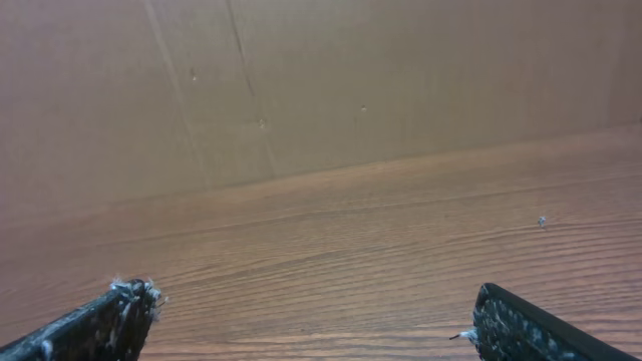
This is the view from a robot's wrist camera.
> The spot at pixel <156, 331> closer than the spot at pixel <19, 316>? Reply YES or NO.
YES
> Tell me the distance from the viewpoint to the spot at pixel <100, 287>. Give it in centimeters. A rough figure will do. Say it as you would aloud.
Forty-five centimetres
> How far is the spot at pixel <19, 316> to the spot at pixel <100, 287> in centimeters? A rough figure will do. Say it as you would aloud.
Ten centimetres
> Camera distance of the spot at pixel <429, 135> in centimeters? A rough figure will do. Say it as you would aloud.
Sixty-one centimetres
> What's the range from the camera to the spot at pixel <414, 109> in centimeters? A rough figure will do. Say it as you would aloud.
Fifty-nine centimetres
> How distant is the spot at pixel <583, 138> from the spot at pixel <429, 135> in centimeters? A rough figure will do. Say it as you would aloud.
Twenty-five centimetres
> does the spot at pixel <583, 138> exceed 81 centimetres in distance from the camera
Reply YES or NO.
NO
